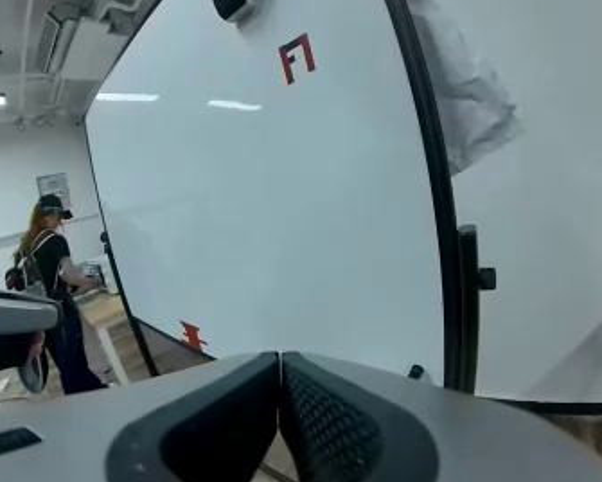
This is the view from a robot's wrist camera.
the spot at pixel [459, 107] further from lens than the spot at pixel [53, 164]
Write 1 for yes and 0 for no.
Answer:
0
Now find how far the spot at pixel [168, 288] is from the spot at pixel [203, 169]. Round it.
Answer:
41 cm
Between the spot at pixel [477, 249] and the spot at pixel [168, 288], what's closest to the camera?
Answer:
the spot at pixel [477, 249]
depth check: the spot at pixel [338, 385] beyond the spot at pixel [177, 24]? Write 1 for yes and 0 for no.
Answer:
0
